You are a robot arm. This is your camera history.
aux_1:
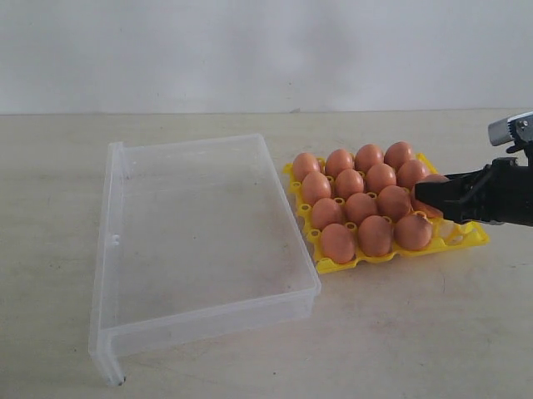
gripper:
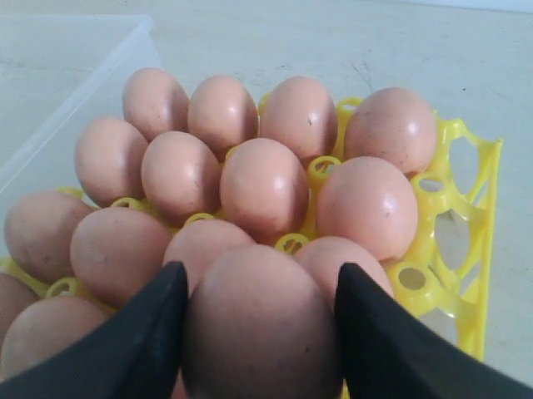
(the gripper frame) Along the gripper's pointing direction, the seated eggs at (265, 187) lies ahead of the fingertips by 5.8 cm.
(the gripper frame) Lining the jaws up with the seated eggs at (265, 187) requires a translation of 0.1 cm right and 1.0 cm up.
